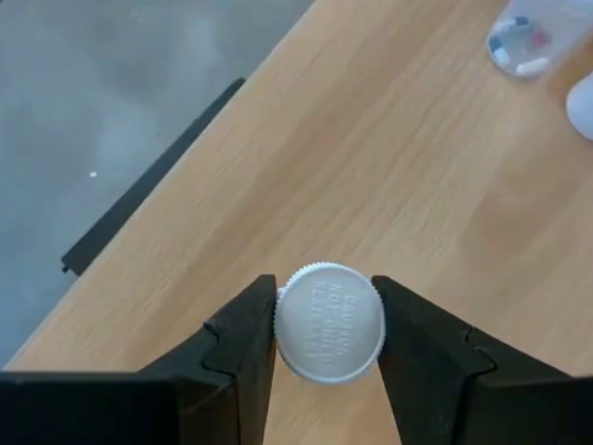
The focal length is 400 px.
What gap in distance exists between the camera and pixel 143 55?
1325 millimetres

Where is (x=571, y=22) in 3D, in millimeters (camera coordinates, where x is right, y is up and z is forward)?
(106, 77, 154)

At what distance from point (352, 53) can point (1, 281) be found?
127.4 centimetres

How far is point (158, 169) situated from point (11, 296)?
1.751 ft

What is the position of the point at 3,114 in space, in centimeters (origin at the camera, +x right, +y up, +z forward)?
(-92.1, 34.0, 124.1)

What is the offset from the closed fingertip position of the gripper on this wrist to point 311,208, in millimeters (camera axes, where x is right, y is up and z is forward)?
(-3, 26, 55)

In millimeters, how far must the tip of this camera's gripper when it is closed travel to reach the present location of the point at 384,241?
61

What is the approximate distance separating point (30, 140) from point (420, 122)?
54.30 inches

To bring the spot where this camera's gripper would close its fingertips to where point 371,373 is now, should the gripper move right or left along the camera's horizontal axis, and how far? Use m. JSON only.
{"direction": "right", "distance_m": 0.018}

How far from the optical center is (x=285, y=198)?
0.543 ft

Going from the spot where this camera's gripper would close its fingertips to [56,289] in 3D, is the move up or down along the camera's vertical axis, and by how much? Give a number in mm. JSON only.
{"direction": "down", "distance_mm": 168}

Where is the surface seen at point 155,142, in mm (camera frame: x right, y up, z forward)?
(-439, 248, 1240)

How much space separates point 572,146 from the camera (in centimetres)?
17.9

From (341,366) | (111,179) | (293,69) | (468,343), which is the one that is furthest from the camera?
(111,179)

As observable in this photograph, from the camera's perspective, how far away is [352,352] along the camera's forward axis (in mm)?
89

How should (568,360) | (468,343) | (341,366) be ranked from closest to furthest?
(468,343) → (341,366) → (568,360)

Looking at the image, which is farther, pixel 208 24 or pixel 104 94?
pixel 208 24

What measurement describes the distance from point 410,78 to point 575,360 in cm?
13.5

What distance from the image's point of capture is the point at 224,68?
1.326 metres

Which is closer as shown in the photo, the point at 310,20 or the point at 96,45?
the point at 310,20

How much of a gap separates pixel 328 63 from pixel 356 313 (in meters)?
0.134

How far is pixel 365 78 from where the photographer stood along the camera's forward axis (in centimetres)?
18.4

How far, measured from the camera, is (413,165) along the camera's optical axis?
17.2cm

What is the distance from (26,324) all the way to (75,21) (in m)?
1.000

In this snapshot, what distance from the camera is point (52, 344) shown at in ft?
0.475

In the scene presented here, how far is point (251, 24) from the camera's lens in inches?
54.50
